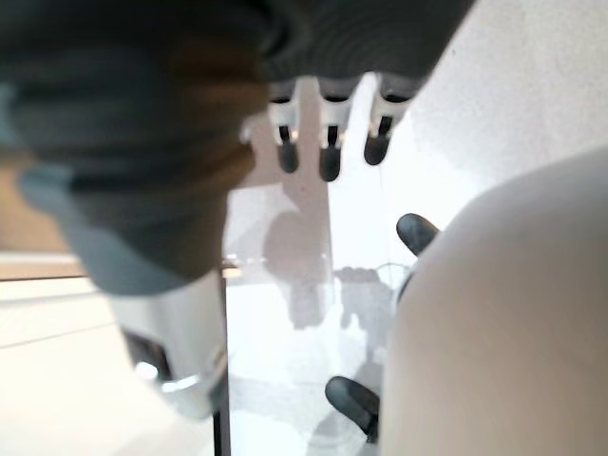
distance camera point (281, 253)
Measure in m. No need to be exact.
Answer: About 0.65m.
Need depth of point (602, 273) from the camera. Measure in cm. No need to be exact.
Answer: About 16cm.
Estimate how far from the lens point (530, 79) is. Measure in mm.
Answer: About 537mm.
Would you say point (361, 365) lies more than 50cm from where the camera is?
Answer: Yes.
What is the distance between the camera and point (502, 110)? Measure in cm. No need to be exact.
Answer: About 55cm.
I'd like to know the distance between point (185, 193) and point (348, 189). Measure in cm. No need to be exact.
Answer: About 57cm.
